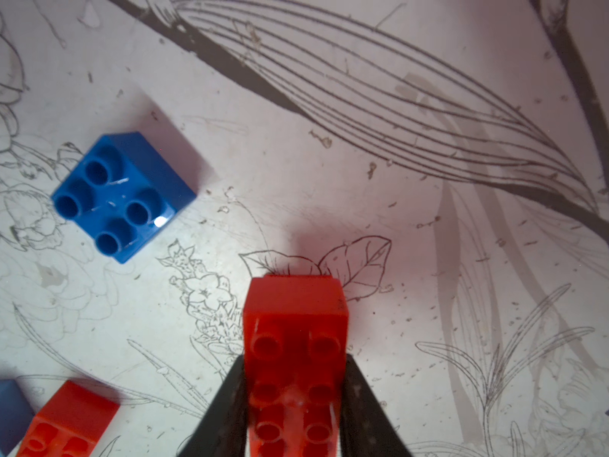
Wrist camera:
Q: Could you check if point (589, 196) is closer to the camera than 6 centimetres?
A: no
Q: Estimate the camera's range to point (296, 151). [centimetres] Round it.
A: About 10 centimetres from the camera.
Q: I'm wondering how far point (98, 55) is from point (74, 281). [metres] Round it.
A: About 0.09 metres.
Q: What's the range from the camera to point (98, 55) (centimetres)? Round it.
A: I'd estimate 9 centimetres.
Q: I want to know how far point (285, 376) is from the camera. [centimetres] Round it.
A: Approximately 8 centimetres.
